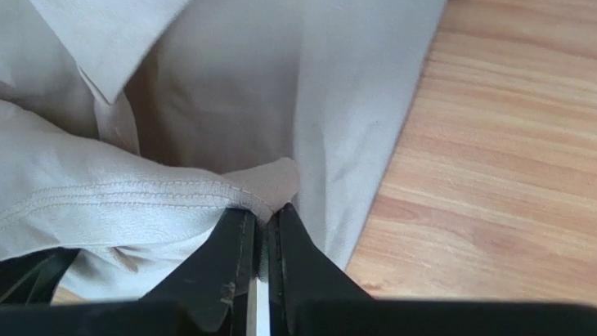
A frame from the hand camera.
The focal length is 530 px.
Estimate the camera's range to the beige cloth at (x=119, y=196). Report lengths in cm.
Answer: 15.5 centimeters
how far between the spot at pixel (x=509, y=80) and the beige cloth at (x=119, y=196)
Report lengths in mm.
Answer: 131 millimeters
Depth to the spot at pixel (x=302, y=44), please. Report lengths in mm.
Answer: 186 millimeters
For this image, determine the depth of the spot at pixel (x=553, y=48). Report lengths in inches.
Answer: 6.6 inches
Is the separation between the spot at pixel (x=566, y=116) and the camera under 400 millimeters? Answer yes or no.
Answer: Yes
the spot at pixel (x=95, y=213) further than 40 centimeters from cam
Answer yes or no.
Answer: No
